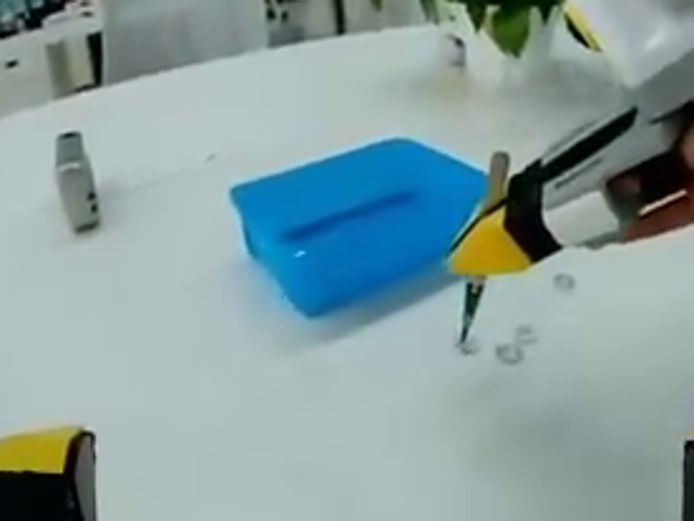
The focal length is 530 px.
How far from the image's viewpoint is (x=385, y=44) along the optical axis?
41.65 inches

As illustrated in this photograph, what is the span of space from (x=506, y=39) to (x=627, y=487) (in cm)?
60.1

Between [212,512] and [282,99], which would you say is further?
[282,99]

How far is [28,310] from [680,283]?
1.632ft

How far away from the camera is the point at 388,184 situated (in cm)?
46.8

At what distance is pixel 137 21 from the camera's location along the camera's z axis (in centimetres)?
144.2

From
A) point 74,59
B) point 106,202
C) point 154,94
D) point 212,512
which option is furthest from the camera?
point 74,59

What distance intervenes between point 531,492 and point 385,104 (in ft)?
1.911

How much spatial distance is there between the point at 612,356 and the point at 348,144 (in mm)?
393

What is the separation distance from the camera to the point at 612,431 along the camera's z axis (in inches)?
9.62

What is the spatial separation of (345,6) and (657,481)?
339.0cm

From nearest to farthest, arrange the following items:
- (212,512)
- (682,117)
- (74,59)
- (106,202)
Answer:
(682,117) < (212,512) < (106,202) < (74,59)

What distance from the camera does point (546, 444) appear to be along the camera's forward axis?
247 mm

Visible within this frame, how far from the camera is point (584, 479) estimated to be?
0.737ft

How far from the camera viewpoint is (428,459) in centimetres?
25.2

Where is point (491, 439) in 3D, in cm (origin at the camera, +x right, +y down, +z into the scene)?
(7.2, 9.4, 25.6)

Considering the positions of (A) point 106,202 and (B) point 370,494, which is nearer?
(B) point 370,494

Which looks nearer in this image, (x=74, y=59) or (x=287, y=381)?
(x=287, y=381)

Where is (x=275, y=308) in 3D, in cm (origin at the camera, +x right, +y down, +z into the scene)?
(-4.9, 3.3, 36.3)

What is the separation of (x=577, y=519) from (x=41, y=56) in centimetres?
267.3

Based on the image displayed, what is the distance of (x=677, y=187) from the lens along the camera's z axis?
214 millimetres

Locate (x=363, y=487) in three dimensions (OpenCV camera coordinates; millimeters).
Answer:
(6, 110, 242)

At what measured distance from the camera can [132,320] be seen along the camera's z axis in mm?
360
